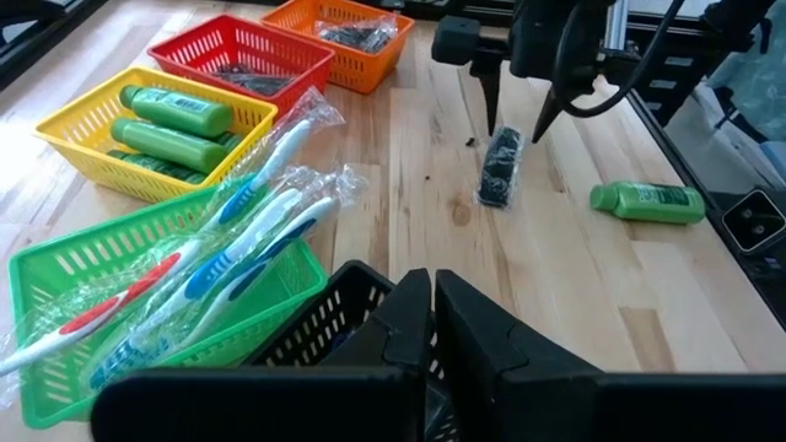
### Where would you grab the green bottle seen at x=640, y=201, its left or right side, to pull it out toward the nearest side edge of the image?
right

### If the picture stays fixed, which way must the frame move to put the yellow basket seen at x=75, y=129 in the centre, right or left?
left

### Of left or right, which half of the picture contains the green bottle seen at x=640, y=201?
right

### Is a leftward sweep from the image centre the one that risks meeting the green basket seen at x=89, y=255?
yes

